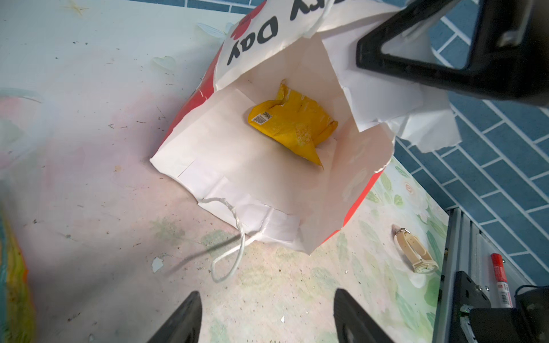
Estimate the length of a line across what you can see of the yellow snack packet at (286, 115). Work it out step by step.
Real size ~ 12.0 cm
Opposite edges: (264, 102), (325, 139)
Size in pixels = sqrt((325 - 264)**2 + (139 - 102)**2) = 71 px
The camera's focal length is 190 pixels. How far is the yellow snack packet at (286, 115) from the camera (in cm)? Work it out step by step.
Distance from the camera = focal length * real size / size in pixels = 190 * 12.0 / 71 = 32.1 cm
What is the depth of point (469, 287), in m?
0.357
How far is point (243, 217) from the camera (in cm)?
22.7
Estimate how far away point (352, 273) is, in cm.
26.9
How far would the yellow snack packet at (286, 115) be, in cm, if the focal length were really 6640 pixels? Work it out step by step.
Distance from the camera = focal length * real size / size in pixels = 6640 * 12.0 / 71 = 1122.3 cm
